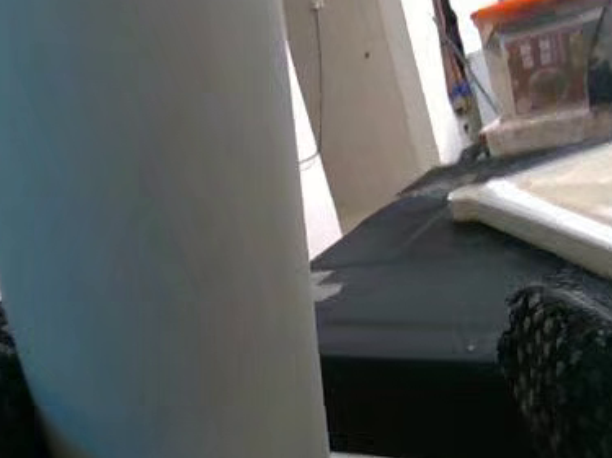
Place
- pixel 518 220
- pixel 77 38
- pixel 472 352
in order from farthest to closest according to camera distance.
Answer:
1. pixel 518 220
2. pixel 472 352
3. pixel 77 38

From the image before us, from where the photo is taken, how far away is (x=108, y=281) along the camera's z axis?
2.33 inches

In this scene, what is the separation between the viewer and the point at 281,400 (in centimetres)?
7.2

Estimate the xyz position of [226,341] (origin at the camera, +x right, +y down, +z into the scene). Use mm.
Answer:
(-8, 11, 64)

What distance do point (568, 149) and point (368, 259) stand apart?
18.38 inches

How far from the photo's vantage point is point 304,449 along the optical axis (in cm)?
7.7

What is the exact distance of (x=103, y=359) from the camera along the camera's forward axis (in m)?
0.061

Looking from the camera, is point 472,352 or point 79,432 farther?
point 472,352

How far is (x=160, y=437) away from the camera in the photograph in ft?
0.211

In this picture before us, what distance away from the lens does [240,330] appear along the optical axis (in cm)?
6.5

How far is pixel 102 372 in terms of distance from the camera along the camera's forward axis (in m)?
0.062

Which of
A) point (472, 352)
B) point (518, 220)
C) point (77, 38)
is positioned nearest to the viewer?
point (77, 38)

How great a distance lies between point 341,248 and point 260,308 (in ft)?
2.990

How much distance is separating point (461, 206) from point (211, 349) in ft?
2.997

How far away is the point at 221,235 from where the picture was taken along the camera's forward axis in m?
0.062

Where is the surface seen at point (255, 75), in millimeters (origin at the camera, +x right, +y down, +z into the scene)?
(-5, -15, 64)

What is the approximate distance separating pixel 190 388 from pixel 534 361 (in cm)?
4.9

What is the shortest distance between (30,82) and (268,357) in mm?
36

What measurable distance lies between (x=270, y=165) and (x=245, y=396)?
0.079ft

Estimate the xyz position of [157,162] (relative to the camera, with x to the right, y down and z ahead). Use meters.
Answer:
(-0.013, -0.006, 0.058)

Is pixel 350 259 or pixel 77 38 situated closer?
pixel 77 38

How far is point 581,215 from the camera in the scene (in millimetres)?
739
